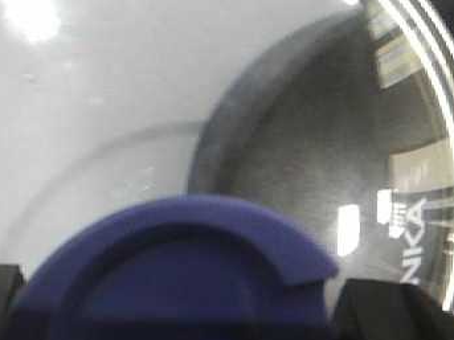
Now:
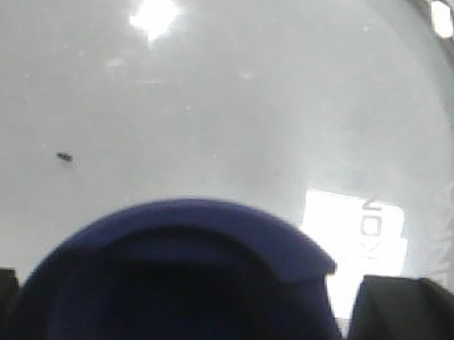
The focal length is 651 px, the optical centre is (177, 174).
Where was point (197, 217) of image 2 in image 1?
moved
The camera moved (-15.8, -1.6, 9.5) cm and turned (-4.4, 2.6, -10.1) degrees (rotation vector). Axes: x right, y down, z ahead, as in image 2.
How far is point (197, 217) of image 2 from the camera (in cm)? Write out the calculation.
Same point in image 1: it moved, so can't triangulate
Depth by eye ≈ 9.1 cm
